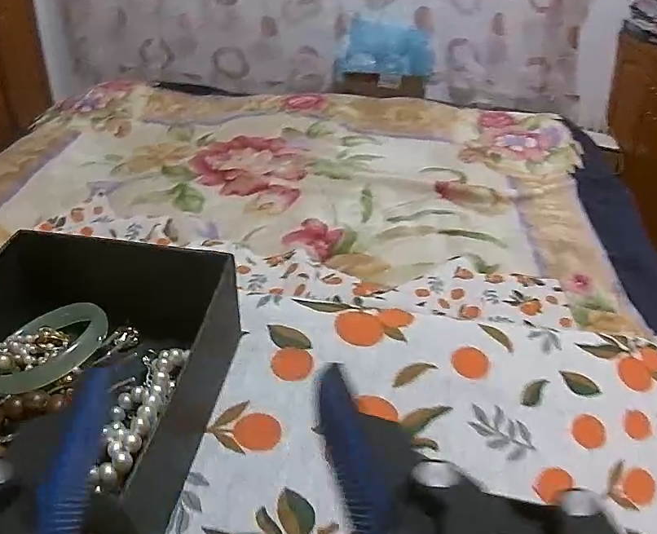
1. Find the depth of the black open box at pixel (134, 258). (Unit: m) Round it. Leave out the unit. It may not be in the frame, in which case answer 'not visible'.
0.23
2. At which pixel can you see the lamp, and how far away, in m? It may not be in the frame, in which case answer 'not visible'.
not visible
3. Do you see an orange-print cloth anywhere?
Yes.
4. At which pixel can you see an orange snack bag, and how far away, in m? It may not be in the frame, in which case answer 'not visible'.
not visible
5. I want to know how far point (192, 458) is from the camera. (Unit: m) Round it. Leave out the unit.
0.20
6. Depth of point (169, 26) from the viewer? (Unit: m) Round it. Leave out the unit.
1.84
